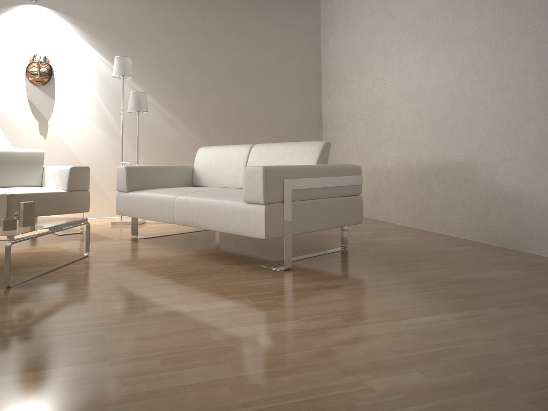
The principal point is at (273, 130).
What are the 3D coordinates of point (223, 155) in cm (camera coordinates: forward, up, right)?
(383, -21, -41)

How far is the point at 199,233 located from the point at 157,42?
2.46 m

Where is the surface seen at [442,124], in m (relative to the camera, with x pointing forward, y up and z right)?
(3.81, 0.05, 1.37)

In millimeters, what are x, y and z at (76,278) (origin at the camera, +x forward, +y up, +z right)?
(2476, -779, -1042)

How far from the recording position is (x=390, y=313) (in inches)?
72.8

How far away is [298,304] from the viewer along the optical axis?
1.98m

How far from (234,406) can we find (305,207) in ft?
5.27

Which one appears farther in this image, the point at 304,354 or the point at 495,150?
the point at 495,150

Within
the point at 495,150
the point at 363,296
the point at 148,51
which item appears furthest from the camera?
the point at 148,51

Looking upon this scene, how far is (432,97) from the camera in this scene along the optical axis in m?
3.94

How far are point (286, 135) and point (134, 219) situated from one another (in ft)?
8.00

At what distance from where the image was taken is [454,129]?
368 cm

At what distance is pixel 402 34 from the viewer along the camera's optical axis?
4.36 metres

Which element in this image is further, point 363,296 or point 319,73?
point 319,73

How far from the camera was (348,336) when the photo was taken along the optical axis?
5.29 feet

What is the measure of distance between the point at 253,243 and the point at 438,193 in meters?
1.59

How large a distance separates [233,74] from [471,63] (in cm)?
291

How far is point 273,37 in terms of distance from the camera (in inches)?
231

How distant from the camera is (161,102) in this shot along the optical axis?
5362mm

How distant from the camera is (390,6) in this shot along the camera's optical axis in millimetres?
4544

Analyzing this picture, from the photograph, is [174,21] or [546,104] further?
[174,21]

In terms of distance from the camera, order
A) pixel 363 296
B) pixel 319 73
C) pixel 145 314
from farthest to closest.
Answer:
pixel 319 73 > pixel 363 296 > pixel 145 314

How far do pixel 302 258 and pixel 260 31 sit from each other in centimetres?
356
